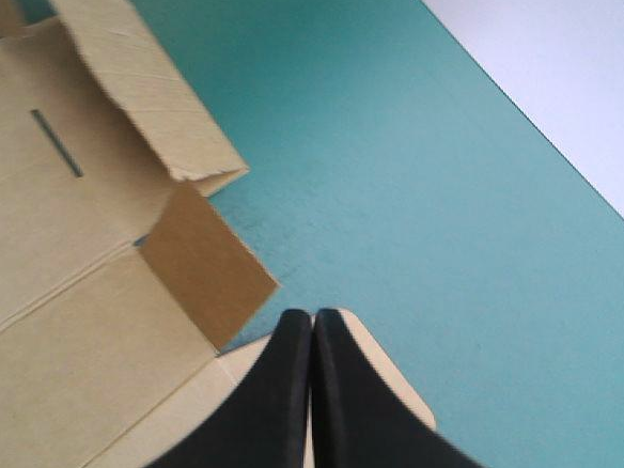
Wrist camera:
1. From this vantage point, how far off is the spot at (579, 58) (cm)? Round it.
57
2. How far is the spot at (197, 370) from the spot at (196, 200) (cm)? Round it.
13
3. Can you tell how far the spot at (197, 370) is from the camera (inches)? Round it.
14
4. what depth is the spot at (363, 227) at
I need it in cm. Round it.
43
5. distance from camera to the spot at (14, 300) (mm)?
339
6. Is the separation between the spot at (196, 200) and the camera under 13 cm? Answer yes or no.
no
